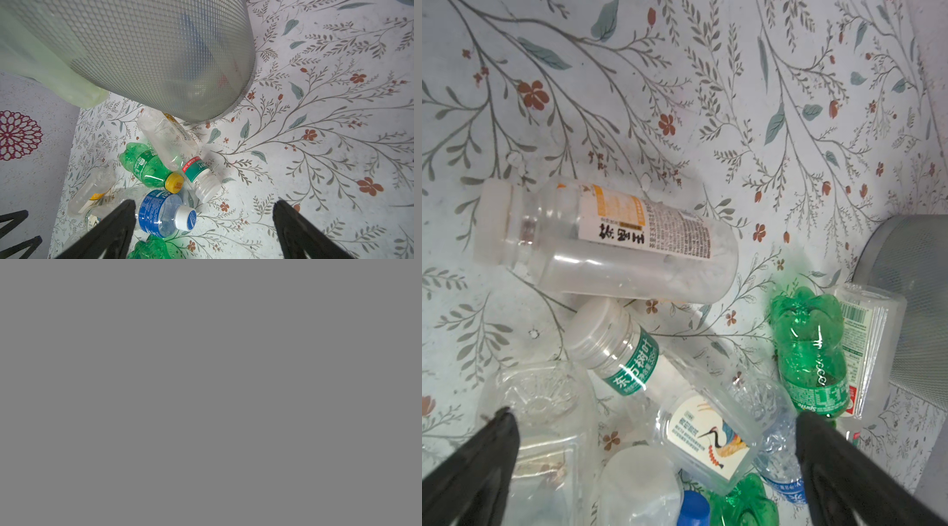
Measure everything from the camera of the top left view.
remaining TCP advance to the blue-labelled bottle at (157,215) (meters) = 0.080
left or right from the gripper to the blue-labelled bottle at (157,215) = left
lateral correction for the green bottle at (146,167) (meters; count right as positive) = -0.107
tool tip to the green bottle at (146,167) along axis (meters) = 0.145
